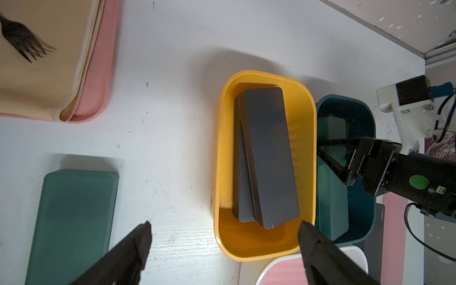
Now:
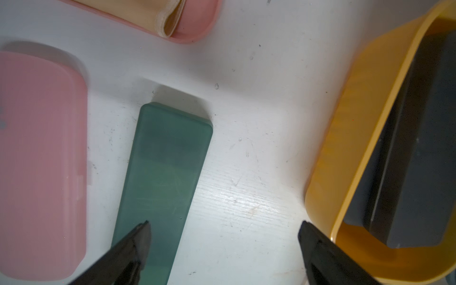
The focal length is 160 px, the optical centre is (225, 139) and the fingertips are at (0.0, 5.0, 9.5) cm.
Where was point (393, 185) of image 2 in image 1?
[254, 184]
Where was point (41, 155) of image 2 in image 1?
out of view
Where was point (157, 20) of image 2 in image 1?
[54, 113]
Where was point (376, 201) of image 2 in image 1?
[253, 199]
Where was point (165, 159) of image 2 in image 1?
[73, 215]
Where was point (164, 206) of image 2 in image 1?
[78, 259]
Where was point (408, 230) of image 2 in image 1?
[274, 212]
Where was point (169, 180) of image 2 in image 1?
[80, 233]
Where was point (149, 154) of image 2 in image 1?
[56, 215]
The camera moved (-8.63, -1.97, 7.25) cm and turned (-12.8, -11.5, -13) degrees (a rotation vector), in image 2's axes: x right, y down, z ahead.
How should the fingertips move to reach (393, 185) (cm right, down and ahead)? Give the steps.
Match in image 1: (254, 184)
Lens distortion: small
Without the rotation = (254, 184) rotated by (12.8, 11.5, 13) degrees = (280, 158)
Shift in x = 280 - 393 = -113 px
Pixels from centre = 280 - 225 = 55 px
Depth = (focal length × move right - pixels from centre × move ahead) / shift = (160 × (-8.63) - 55 × 7.25) / (-113) = (-1380.8 - 398.75) / (-113) = -1779.55 / (-113) = 15.7 cm
Right of the camera ≈ 16.6 cm
Down from the camera ≈ 4.3 cm
From the fingertips = (right, down, depth) - fingertips = (16.6, 4.3, 15.7) - (0.0, 5.0, 9.5) = (16.6, -0.7, 6.2) cm
Would closing now pinch that exact spot? no
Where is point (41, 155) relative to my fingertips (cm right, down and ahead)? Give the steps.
Match in image 1: out of view, so can't triangulate
Estimated depth ≈ 14.7 cm
Right of the camera = (x - centre x) × depth / focal length = (41 - 225) × 14.7 / 160 = -16.9 cm
Down from the camera = (y - centre y) × depth / focal length = (155 - 139) × 14.7 / 160 = 1.5 cm
From the fingertips = (right, down, depth) - fingertips = (-16.9, 1.5, 14.7) - (0.0, 5.0, 9.5) = (-16.9, -3.5, 5.2) cm
Would closing now pinch that exact spot? no
